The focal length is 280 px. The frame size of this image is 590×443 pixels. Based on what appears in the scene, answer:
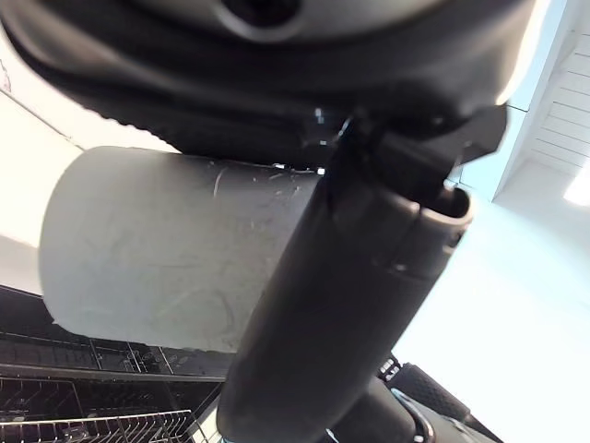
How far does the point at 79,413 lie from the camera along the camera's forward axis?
1.270ft

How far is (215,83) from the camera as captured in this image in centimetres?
4.8

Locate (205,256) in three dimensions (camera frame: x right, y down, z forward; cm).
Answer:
(-2.9, 0.7, 7.8)

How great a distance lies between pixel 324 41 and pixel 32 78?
796mm

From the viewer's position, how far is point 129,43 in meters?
0.04

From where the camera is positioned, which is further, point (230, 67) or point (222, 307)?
point (222, 307)

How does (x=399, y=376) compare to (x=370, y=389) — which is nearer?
(x=370, y=389)

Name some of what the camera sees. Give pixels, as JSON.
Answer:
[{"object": "cup", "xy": [165, 248]}]

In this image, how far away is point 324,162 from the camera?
7.0cm

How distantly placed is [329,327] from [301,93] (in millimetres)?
44

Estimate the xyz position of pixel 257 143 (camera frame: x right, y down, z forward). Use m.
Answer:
(-0.012, -0.021, 0.066)

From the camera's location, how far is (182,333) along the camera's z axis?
8.2cm

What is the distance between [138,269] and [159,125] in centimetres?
3.9

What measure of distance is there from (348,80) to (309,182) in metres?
0.03

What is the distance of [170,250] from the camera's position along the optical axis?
77 mm

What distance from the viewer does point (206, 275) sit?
3.09 inches

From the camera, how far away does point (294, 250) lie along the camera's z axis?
2.46 inches

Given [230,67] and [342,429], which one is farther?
[342,429]
